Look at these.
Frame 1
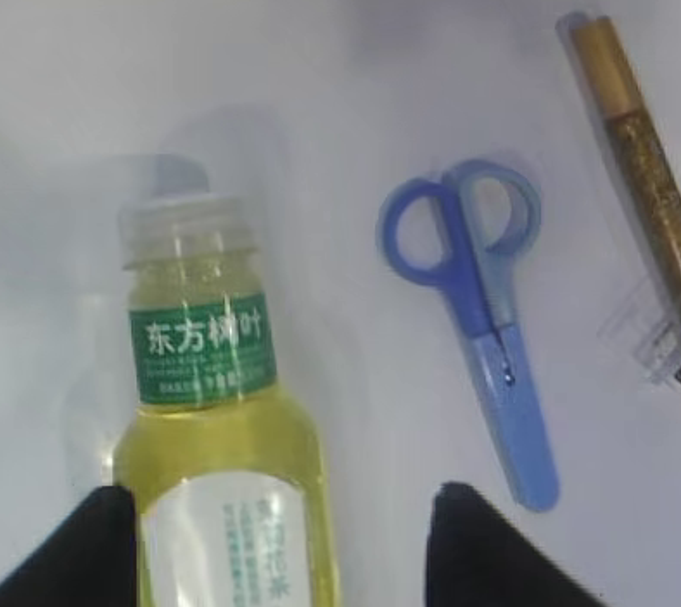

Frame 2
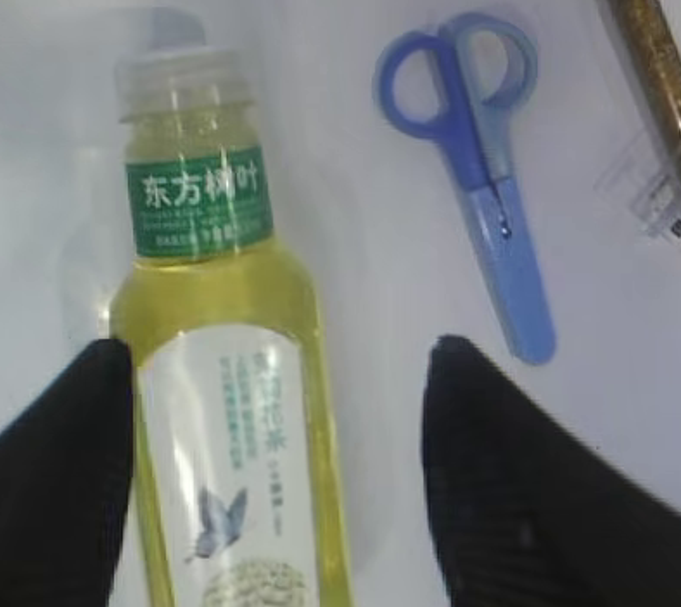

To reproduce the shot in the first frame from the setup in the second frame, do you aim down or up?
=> Up
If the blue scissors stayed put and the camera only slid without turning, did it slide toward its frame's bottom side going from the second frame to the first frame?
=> No
